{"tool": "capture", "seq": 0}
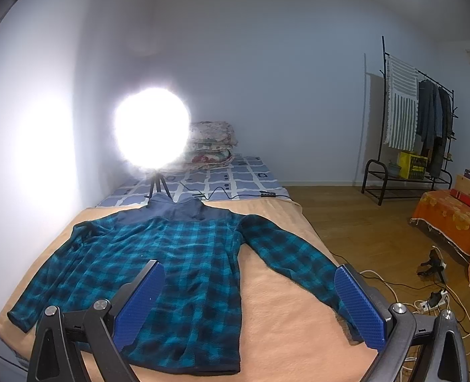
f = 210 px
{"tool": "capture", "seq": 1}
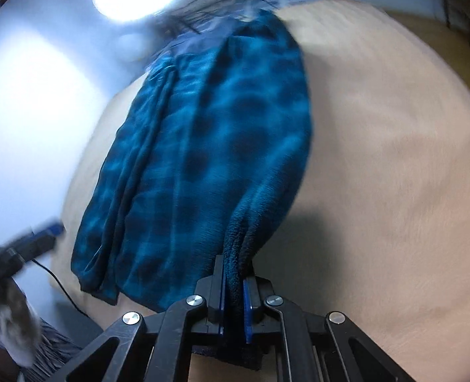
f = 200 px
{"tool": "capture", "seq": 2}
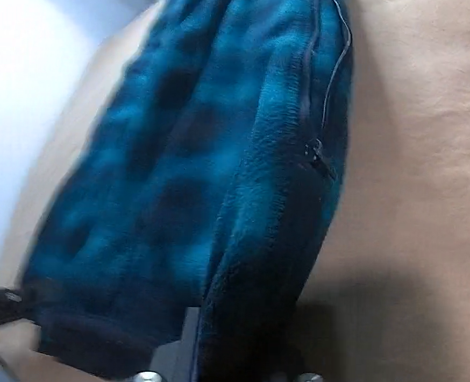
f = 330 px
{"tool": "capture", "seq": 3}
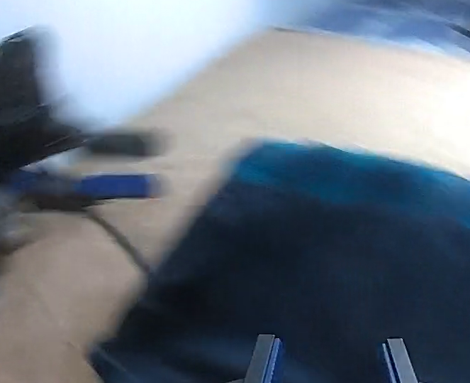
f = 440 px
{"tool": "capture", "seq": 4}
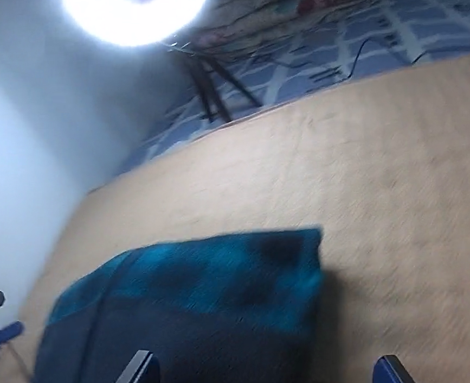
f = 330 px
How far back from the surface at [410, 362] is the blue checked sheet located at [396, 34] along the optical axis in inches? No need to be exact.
19

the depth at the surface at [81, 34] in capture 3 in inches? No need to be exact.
21

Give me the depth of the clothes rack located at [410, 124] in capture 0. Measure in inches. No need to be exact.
61

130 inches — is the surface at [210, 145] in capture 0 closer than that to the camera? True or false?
true

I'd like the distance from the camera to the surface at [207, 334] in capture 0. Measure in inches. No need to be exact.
12

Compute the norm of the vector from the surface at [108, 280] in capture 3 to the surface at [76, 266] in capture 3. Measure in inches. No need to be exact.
2

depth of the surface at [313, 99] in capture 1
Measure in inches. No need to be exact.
8

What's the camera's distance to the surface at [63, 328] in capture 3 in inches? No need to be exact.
14

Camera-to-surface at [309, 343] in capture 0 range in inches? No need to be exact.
11

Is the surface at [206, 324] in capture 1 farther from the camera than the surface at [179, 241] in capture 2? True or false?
false

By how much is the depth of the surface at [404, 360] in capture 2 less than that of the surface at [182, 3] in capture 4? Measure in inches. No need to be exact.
16

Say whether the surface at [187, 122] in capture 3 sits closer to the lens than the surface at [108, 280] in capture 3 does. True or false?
false

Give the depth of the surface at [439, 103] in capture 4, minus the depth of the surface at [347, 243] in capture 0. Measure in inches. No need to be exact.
-30

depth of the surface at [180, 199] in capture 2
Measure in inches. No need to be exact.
7

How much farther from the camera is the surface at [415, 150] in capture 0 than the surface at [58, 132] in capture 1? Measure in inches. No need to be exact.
48

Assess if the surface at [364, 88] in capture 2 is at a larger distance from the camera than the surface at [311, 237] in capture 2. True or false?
true

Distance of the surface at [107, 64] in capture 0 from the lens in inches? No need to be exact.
36

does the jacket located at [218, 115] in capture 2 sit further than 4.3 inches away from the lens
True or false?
true

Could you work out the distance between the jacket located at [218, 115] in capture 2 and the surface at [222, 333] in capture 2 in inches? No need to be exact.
5

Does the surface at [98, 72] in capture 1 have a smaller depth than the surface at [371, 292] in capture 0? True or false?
false

